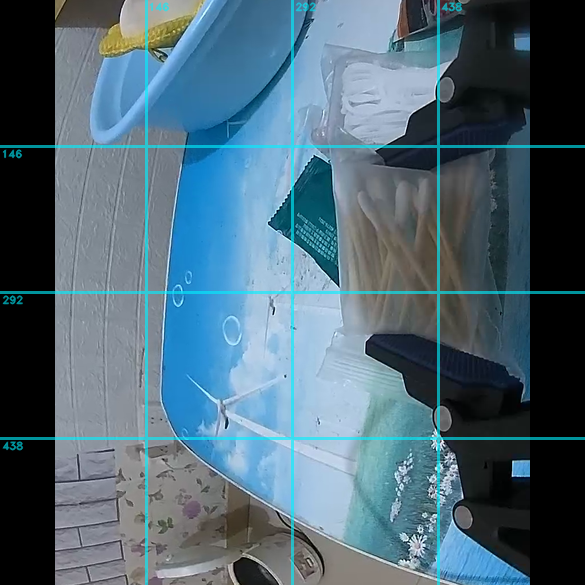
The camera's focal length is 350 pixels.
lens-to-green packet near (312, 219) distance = 19.7 centimeters.
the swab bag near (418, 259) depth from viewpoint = 10.8 centimeters.
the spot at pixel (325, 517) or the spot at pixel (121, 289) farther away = The spot at pixel (121, 289).
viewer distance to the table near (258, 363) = 23.5 centimeters.
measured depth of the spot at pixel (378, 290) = 12.0 centimeters.
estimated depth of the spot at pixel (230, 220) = 26.1 centimeters.
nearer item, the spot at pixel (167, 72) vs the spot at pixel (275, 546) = The spot at pixel (167, 72).
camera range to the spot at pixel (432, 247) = 10.5 centimeters.
